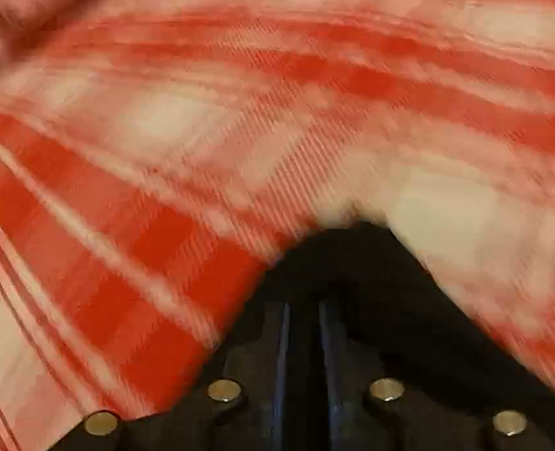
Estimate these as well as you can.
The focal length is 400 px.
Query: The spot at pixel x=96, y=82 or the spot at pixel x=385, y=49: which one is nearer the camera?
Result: The spot at pixel x=385, y=49.
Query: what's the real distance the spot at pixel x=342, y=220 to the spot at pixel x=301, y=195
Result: Approximately 22 mm.
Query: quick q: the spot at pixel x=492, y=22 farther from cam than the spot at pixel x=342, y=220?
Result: Yes.
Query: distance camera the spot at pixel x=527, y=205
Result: Approximately 125 mm.
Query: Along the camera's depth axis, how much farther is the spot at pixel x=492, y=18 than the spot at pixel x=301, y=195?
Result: Approximately 40 mm.
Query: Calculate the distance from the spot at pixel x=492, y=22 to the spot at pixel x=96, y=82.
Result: Approximately 298 mm.
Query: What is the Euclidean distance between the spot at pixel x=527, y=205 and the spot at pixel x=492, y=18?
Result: Approximately 151 mm.
